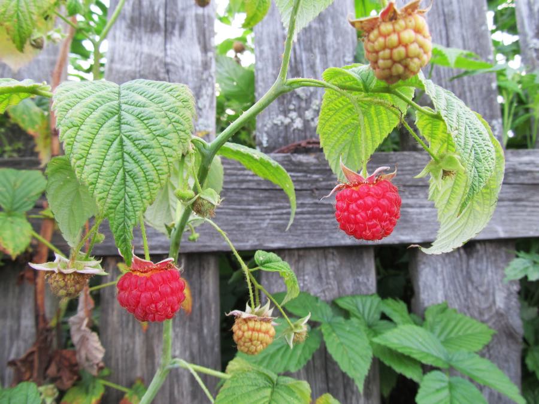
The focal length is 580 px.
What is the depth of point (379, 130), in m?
0.199
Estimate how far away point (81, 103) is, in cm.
14.6
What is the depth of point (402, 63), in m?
0.143
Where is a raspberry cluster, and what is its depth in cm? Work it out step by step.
Position in the image: (151, 290)
Edge pixels: (117, 289), (184, 291)
Size in pixels = sqrt((184 - 117)^2 + (291 - 289)^2) = 67 px
Actual size ≈ 2.0 cm
Depth = focal length * actual size / size in pixels = 580 * 2.0 / 67 = 17.3 cm
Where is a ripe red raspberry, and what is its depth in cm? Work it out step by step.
Position in the image: (367, 204)
Edge pixels: (342, 164), (377, 239)
Size in pixels = sqrt((377 - 342)^2 + (239 - 164)^2) = 83 px
Actual size ≈ 2.5 cm
Depth = focal length * actual size / size in pixels = 580 * 2.5 / 83 = 17.5 cm
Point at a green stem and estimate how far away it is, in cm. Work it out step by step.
Position in the image: (239, 260)
Edge pixels: (206, 218), (254, 307)
Size in pixels = sqrt((254 - 206)^2 + (307 - 218)^2) = 101 px
Actual size ≈ 3.4 cm
Depth = focal length * actual size / size in pixels = 580 * 3.4 / 101 = 19.5 cm
